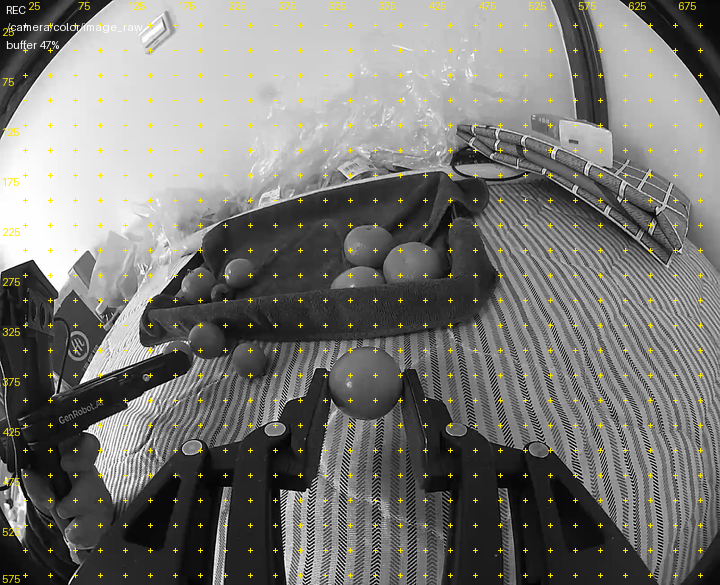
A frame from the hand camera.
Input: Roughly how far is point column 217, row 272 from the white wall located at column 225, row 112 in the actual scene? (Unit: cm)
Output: Approx. 35.8 cm.
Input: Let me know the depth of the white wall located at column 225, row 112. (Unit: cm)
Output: Approx. 39.9 cm.
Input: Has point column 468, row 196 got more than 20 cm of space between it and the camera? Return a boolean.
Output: True
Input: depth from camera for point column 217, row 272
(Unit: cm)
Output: Approx. 31.9 cm.
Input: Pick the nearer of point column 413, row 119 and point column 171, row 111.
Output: Point column 413, row 119.
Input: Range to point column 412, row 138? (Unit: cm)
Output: Approx. 33.1 cm.
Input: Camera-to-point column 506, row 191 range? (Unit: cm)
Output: Approx. 29.3 cm.
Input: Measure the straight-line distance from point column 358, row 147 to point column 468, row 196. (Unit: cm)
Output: Approx. 19.3 cm.
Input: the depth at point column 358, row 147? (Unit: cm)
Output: Approx. 36.6 cm.
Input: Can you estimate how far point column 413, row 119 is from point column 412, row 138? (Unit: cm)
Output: Approx. 3.0 cm.
